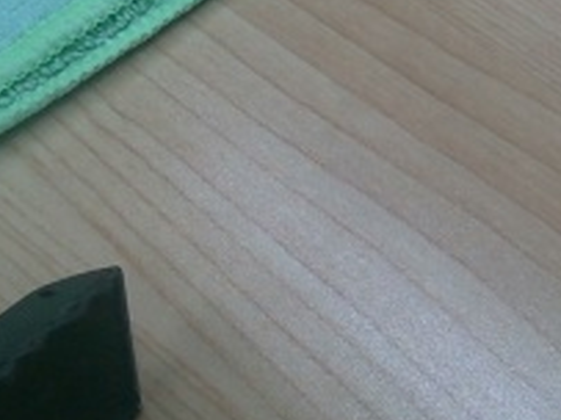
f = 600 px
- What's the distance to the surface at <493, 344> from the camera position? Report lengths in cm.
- 9.4 centimetres
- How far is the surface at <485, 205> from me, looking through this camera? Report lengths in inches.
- 4.2 inches
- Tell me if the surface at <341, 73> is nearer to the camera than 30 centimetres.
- yes
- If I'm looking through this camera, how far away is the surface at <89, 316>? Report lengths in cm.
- 7.7 centimetres
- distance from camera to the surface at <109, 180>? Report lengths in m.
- 0.121 metres
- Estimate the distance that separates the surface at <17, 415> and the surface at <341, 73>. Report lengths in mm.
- 90 millimetres
